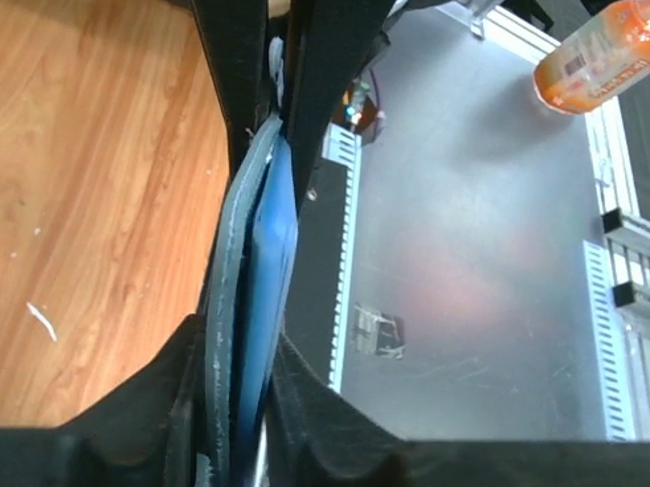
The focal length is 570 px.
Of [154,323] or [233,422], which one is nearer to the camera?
[233,422]

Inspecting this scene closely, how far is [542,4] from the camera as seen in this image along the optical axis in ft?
8.44

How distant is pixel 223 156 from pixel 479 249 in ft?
1.01

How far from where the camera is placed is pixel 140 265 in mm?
444

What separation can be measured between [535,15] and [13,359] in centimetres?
263.1

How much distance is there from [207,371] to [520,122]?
79.2 cm

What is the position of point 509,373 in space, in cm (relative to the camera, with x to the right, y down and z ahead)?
(18.5, 13.4, 61.1)

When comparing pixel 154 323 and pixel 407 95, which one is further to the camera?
pixel 407 95

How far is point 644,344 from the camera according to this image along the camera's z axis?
0.76 m

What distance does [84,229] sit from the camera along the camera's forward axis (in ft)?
1.41

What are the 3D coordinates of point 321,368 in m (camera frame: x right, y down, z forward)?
(-0.005, 0.108, 0.492)

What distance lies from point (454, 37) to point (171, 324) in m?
0.59

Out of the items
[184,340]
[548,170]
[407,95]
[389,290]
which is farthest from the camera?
[548,170]

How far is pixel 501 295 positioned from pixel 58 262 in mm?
462

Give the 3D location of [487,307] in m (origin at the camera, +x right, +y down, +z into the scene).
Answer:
(0.169, 0.069, 0.633)

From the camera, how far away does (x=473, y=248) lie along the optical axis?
66.0 centimetres

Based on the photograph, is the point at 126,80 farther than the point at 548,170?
No

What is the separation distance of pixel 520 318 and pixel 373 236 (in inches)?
7.77

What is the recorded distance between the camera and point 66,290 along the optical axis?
0.40 m

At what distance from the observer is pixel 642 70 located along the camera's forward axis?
793mm

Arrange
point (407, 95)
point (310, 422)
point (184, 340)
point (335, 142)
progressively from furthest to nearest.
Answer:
point (407, 95)
point (335, 142)
point (184, 340)
point (310, 422)

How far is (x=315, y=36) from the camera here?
10.9 centimetres

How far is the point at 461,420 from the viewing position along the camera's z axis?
551mm
